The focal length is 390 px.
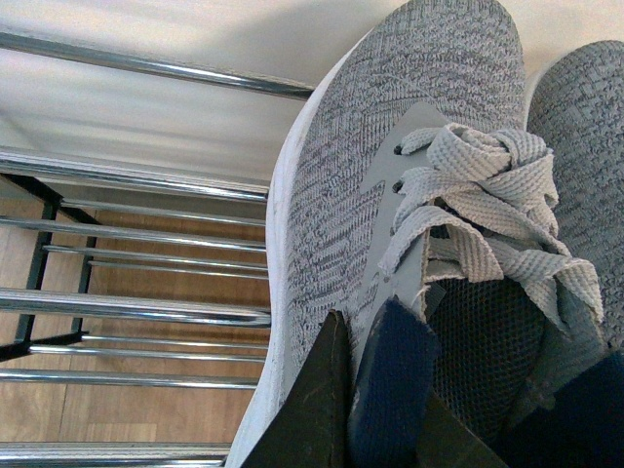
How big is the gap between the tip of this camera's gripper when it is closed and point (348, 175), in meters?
0.043

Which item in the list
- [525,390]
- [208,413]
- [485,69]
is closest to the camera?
[525,390]

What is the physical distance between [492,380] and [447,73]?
0.332 feet

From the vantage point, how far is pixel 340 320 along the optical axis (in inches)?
3.45

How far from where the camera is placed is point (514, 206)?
0.086 meters

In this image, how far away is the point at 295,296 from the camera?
115 mm

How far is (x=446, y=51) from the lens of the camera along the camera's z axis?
0.460ft

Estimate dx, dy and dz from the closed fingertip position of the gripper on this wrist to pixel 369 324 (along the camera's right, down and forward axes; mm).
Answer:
(3, -5, -25)

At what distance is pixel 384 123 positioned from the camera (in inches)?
4.79

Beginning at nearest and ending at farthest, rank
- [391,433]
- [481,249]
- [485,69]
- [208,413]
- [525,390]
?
[391,433] < [481,249] < [525,390] < [485,69] < [208,413]

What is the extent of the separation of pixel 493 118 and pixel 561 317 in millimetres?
72

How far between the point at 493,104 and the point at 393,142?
0.052m

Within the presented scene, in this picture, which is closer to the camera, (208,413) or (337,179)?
(337,179)

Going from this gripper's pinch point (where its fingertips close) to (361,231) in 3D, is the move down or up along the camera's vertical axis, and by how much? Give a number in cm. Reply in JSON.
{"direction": "up", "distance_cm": 2.3}

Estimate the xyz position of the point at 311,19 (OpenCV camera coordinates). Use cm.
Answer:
(0.0, -11.5, 20.2)

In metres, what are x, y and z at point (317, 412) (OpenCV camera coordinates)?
(0.001, 0.028, 0.063)

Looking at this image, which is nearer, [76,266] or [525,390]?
[525,390]

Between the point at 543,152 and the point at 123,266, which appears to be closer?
the point at 543,152

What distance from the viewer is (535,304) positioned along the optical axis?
0.095m

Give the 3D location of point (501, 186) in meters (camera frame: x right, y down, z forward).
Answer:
(0.041, -0.011, 0.083)

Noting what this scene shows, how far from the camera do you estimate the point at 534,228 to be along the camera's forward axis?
8.6 centimetres

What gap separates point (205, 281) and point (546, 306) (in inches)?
25.55

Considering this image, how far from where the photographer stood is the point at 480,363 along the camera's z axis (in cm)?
10.7

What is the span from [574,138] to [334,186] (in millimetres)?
121

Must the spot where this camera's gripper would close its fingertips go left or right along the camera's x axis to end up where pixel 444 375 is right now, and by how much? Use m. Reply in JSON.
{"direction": "right", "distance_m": 0.029}

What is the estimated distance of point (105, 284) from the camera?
0.662 meters

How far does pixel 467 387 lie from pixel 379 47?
11.9cm
